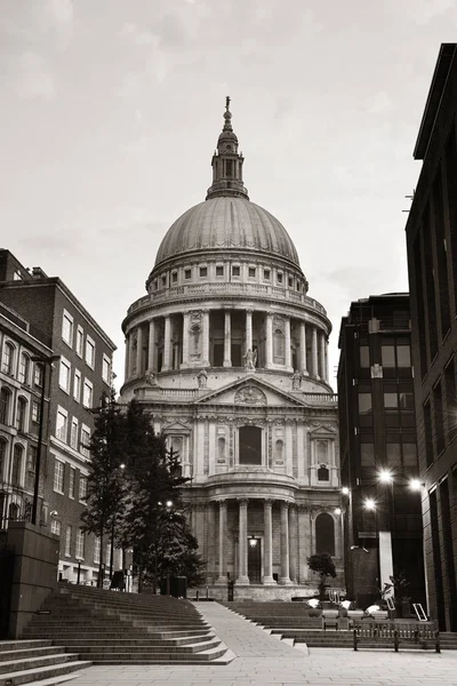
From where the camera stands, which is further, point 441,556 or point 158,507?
point 158,507

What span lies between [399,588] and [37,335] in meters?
25.2

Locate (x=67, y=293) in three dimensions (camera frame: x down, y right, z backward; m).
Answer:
(-3.11, -10.04, -56.56)

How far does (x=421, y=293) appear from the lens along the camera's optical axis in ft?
145

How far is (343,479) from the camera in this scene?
7700 centimetres

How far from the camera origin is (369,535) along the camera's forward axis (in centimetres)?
6306

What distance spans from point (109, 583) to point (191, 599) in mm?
17852

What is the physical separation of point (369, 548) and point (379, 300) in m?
18.7

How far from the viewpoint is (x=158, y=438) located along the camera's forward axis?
65.6 meters

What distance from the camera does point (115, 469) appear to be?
5116 centimetres

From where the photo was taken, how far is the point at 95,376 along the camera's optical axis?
63.5 m

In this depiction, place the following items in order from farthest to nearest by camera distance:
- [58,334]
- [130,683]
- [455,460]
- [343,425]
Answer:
[343,425] > [58,334] > [455,460] > [130,683]

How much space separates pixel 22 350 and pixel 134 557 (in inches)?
933

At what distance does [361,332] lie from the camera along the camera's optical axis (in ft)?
225

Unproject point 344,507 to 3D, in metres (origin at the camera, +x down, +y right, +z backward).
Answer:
(14.19, 10.04, -78.31)

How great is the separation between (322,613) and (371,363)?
2406 centimetres

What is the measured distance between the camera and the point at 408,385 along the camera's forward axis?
220ft

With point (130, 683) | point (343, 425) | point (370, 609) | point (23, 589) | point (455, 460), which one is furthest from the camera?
point (343, 425)

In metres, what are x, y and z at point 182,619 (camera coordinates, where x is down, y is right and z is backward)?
(10.78, -1.81, -35.34)

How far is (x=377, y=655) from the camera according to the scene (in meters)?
27.5

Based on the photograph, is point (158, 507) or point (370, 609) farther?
point (158, 507)

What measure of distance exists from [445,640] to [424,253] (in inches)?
717

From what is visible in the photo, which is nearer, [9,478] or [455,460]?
[455,460]
